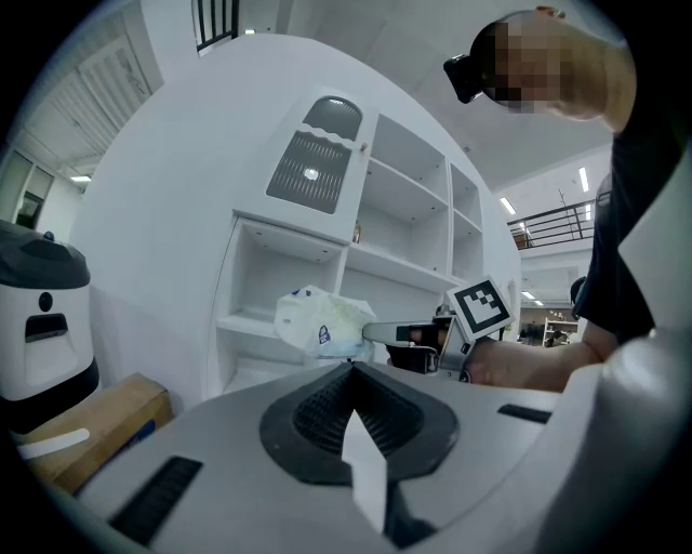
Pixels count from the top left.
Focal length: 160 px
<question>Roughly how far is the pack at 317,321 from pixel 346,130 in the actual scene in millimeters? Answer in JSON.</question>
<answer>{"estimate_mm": 593}</answer>
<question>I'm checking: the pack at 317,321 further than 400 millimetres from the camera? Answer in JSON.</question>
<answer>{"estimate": false}</answer>
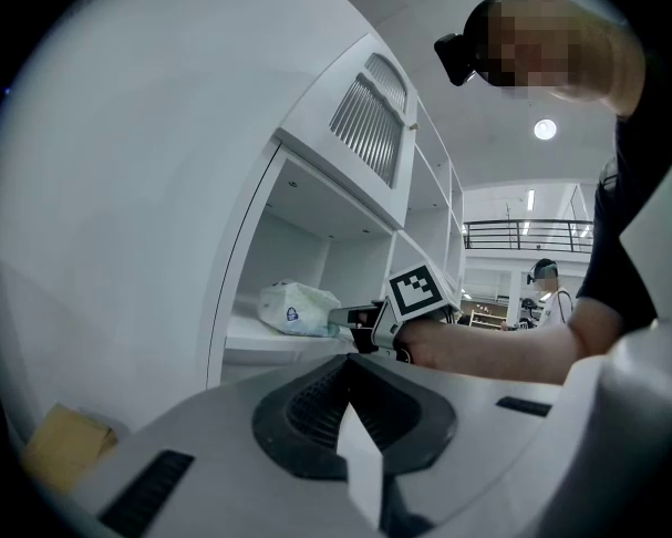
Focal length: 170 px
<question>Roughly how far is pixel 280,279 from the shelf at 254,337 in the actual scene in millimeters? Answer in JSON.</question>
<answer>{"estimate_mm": 256}</answer>
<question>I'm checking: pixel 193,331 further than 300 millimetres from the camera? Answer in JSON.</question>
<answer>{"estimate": false}</answer>
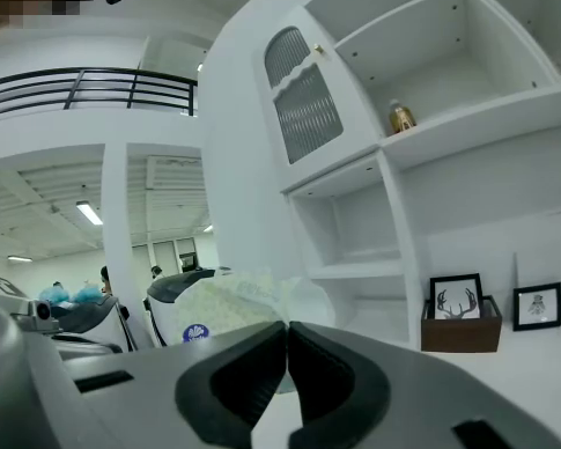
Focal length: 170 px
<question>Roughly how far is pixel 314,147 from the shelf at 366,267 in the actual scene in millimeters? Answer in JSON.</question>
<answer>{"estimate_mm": 316}</answer>
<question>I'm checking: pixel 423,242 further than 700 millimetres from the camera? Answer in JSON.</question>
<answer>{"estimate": false}</answer>
